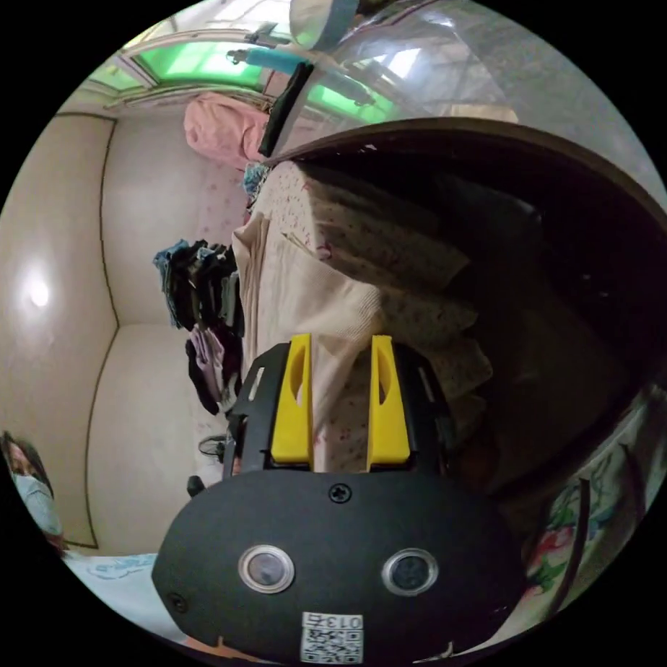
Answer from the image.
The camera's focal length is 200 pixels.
Estimate the camera's range to point (213, 455). Use inches. Round it. Say it as you would aloud. Fifty-three inches
What distance separates point (312, 234) from the camera in inches? Round it. Say it as you would aloud. Eight inches
When you look at this picture and think about how far things are from the camera, which would you say is nearer, point (180, 317) or point (172, 415)? Point (180, 317)
Compute the depth of point (305, 250) in camera coordinates. Use inches. Round it. Say it as you would aloud. Eight inches
Next: point (312, 242) or point (263, 491), which is closer to the camera? Point (263, 491)
